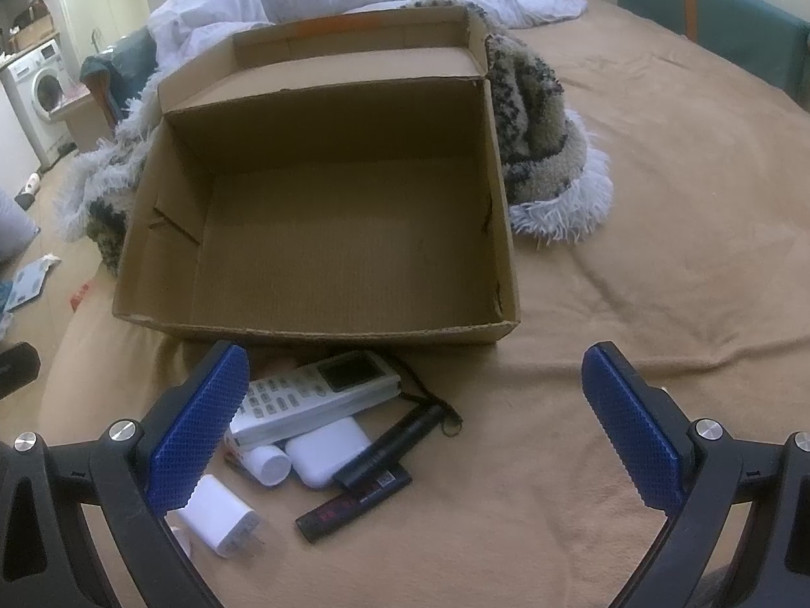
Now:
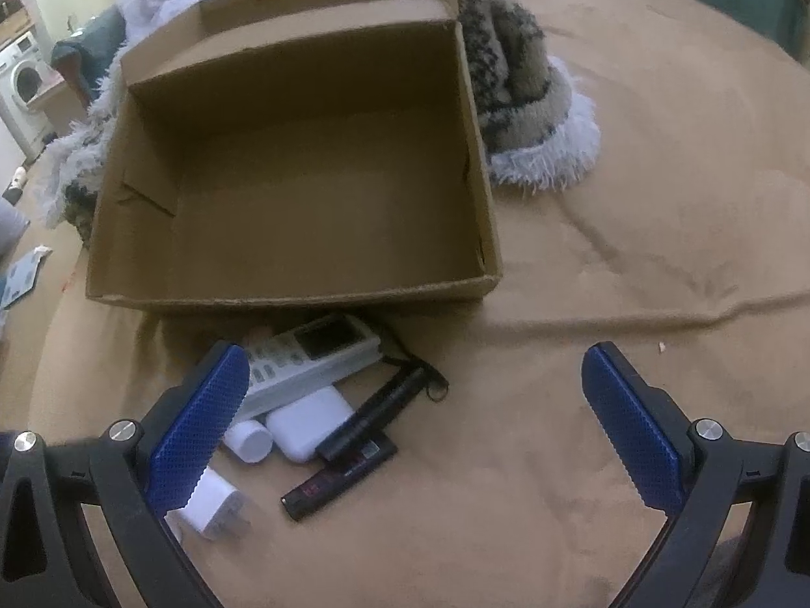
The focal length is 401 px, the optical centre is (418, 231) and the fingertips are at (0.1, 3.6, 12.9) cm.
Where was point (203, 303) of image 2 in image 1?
[229, 331]
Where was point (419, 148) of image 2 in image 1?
[442, 197]
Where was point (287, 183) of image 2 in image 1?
[313, 222]
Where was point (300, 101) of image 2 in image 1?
[330, 144]
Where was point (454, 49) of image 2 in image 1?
[482, 105]
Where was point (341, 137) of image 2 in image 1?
[367, 181]
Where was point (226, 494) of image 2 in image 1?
[241, 514]
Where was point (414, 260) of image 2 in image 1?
[433, 304]
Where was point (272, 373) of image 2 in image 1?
[295, 402]
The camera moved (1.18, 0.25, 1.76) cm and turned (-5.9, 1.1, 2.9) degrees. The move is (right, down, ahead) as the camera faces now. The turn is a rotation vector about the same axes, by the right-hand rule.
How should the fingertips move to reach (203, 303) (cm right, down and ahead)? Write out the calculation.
Same point in image 1: (229, 331)
Lens distortion: too large to triangulate
Depth by eye ≈ 20.9 cm
Right of the camera ≈ -12.6 cm
Down from the camera ≈ 4.2 cm
From the fingertips = (right, down, depth) - fingertips = (-12.6, 4.2, 20.9) - (0.1, 3.6, 12.9) = (-12.7, 0.6, 8.0) cm
Would closing now pinch that exact spot? no
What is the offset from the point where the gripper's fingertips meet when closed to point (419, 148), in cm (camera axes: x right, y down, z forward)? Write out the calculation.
Same point in image 1: (442, 197)
Lens distortion: small
Without the rotation = (442, 197) rotated by (5.9, -1.1, -2.9) degrees = (432, 154)
Shift in x = 432 - 419 = 13 px
Pixels from centre = 432 - 418 = 14 px
Depth = (focal length × move right - pixels from centre × move ahead) / shift = (401 × 1.18 - 14 × 1.76) / 13 = (473.18 - 24.64) / 13 = 448.54 / 13 = 34.5 cm
Right of the camera = (x - centre x) × depth / focal length = (419 - 418) × 34.5 / 401 = 0.1 cm
Down from the camera = (y - centre y) × depth / focal length = (148 - 231) × 34.5 / 401 = -7.1 cm
From the fingertips = (right, down, depth) - fingertips = (0.1, -7.1, 34.5) - (0.1, 3.6, 12.9) = (0.0, -10.7, 21.6) cm
Would closing now pinch that exact spot? no
